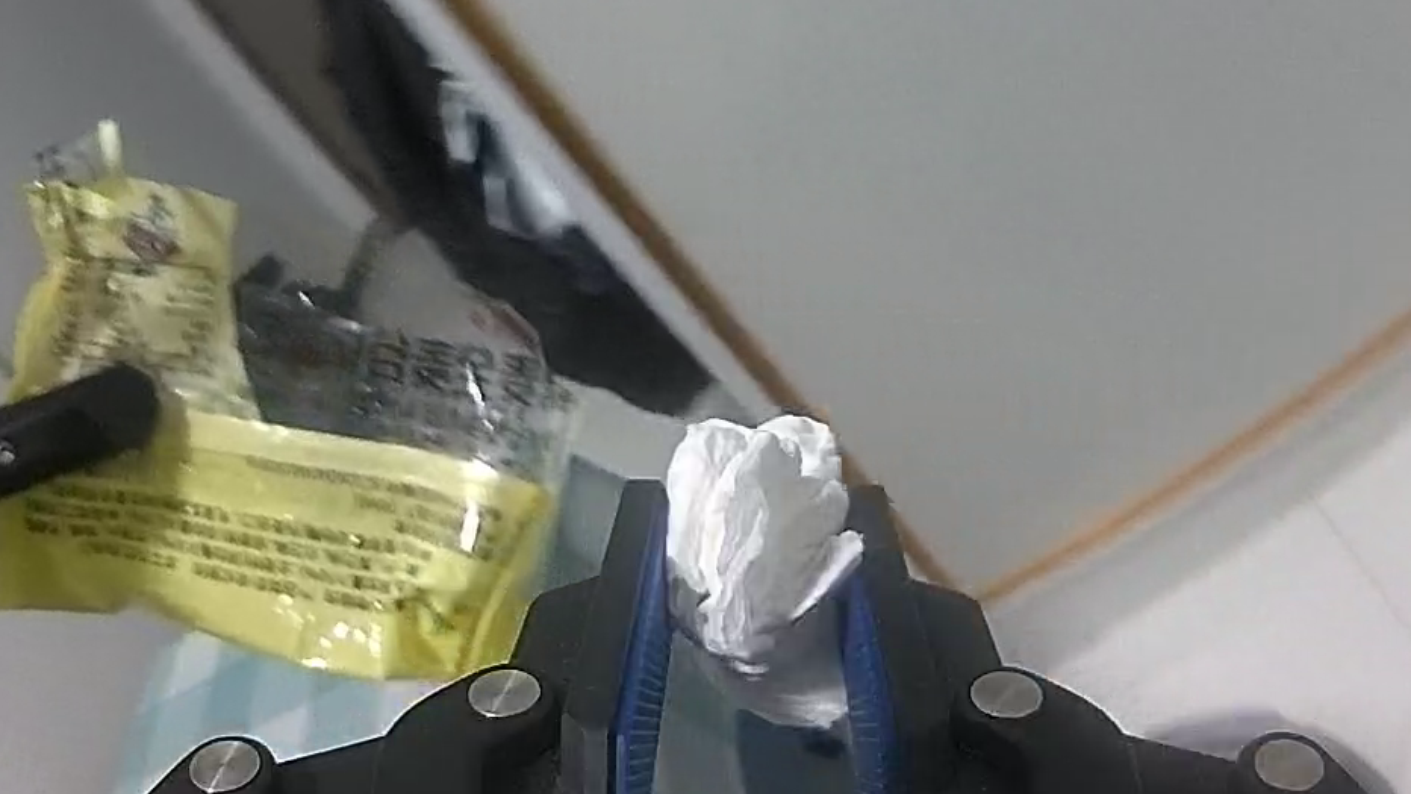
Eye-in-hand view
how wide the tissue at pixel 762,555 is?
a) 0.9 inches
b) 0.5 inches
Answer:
a) 0.9 inches
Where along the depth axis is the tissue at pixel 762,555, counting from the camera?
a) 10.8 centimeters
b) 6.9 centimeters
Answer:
a) 10.8 centimeters
